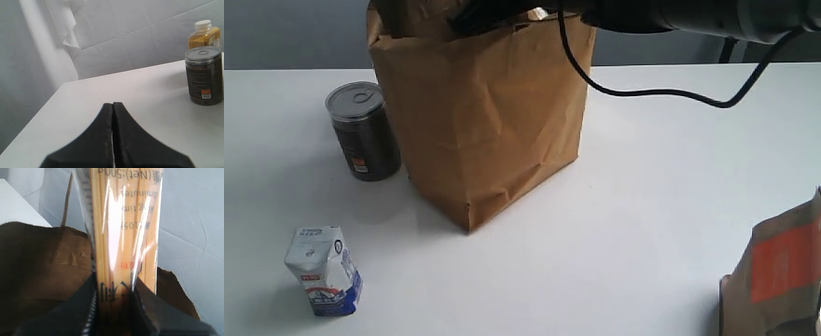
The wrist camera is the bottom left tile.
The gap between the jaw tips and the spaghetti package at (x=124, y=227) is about 5.0 centimeters.
